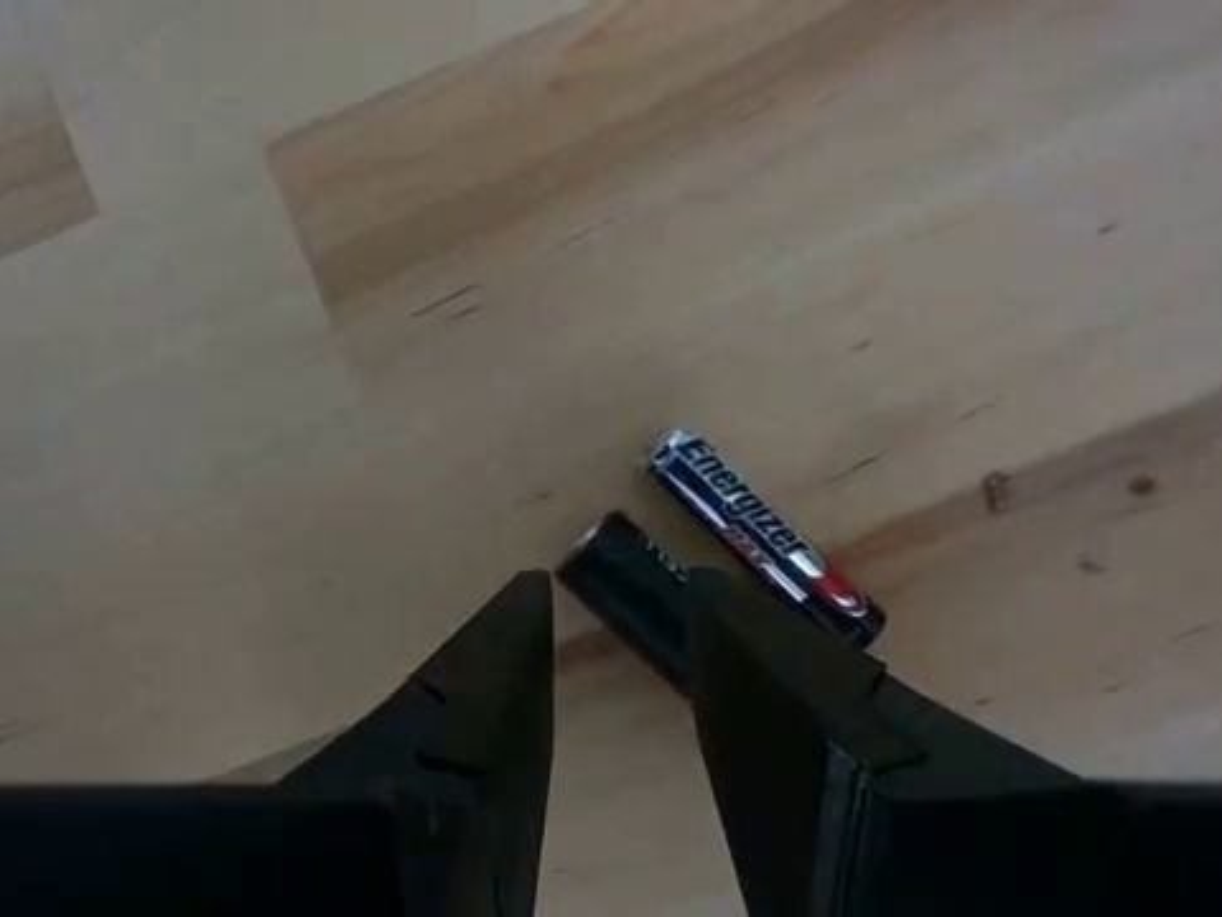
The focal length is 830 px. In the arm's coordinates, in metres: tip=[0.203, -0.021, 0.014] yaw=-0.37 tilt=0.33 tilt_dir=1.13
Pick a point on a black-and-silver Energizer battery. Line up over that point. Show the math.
Black-and-silver Energizer battery: at (688, 467)
Spot straight below the gripper: (597, 591)
Error right in the picture ≈ 0.014 m
Error up in the picture ≈ 0.018 m
Picture right, in the arm's axes = (cos(yaw), sin(yaw)) = (cos(-0.37), sin(-0.37)) = (0.932, -0.362)
Picture up, in the arm's axes = (-sin(yaw), cos(yaw)) = (0.362, 0.932)
Move = error right × picture right + error up × picture up = 0.014 × (0.932, -0.362) + 0.018 × (0.362, 0.932) = (0.020, 0.012) m
Goal = tip + move = (0.203, -0.021) + (0.020, 0.012) = (0.223, -0.009) m
Length of the move = √(0.020² + 0.012²) = 0.023 m
Lined up to begin with (within 0.02 m)? 0.023 ≥ 0.02, so no
